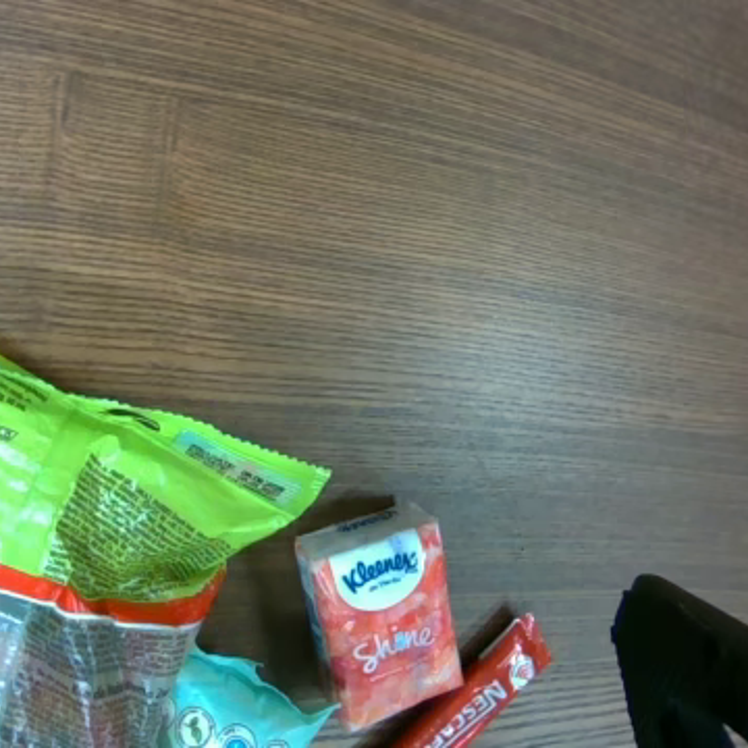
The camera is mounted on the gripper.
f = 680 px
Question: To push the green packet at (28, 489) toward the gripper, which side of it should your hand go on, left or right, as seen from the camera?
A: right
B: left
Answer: B

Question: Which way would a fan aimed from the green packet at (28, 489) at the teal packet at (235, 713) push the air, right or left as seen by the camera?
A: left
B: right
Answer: B

